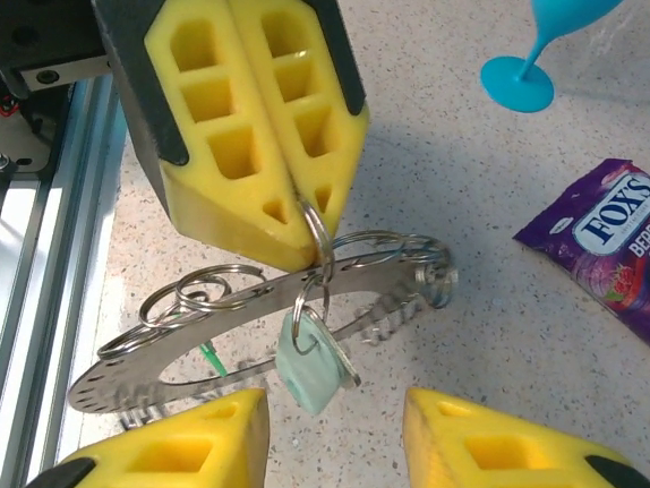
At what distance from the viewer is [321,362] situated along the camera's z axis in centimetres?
12.1

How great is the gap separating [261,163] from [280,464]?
225mm

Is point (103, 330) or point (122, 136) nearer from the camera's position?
point (103, 330)

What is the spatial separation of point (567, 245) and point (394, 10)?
1.005 ft

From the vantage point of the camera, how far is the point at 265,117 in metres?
0.097

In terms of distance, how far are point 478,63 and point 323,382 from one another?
0.420 meters

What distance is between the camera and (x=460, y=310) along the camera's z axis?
1.051 feet

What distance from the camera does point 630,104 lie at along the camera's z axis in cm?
43.8

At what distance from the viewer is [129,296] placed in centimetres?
30.3

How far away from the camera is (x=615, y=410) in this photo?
0.297 m

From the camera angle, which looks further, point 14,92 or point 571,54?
point 571,54

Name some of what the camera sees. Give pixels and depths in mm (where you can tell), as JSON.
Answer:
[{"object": "pale grey-green key", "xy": [308, 375], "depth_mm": 122}, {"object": "keyring", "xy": [238, 330]}]

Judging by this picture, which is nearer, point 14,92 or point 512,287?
point 14,92

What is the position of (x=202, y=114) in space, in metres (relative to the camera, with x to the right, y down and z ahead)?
(-0.027, -0.028, 0.098)

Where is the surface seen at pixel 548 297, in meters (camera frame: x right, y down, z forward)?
(0.169, 0.040, 0.332)

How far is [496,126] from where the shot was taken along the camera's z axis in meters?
0.407

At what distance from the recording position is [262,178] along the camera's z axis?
9.7cm

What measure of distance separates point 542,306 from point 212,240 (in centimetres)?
29.6
